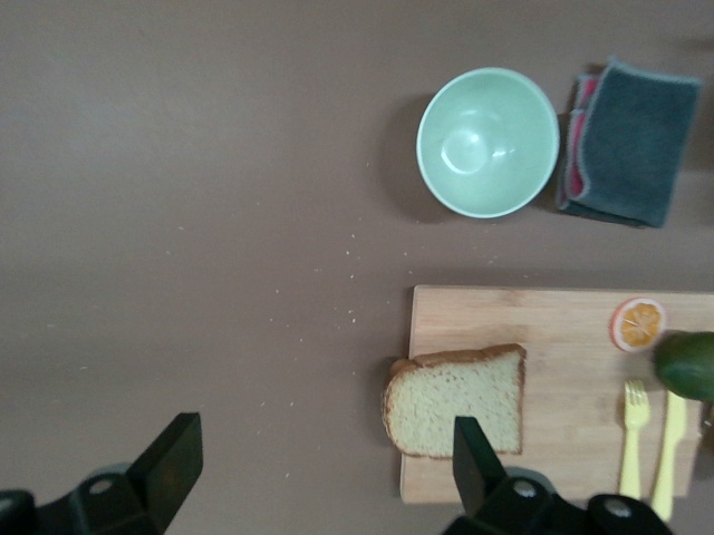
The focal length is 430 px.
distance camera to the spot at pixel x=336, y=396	44.8 cm
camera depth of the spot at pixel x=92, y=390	42.5 cm
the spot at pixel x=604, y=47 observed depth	40.1 cm
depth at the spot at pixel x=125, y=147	38.6 cm
